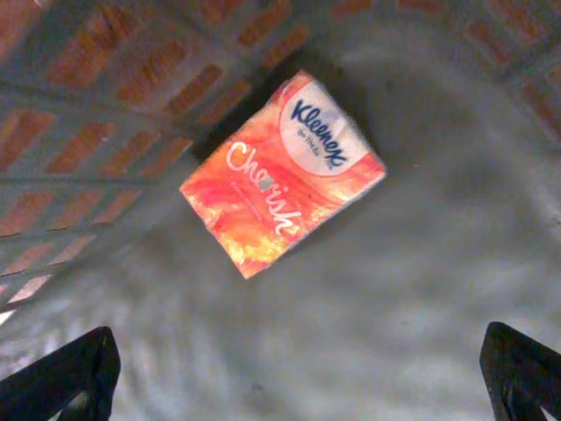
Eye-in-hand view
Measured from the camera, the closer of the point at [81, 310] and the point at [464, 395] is the point at [464, 395].
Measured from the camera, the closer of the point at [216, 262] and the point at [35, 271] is the point at [216, 262].
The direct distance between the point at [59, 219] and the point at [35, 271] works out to forty-four millimetres.
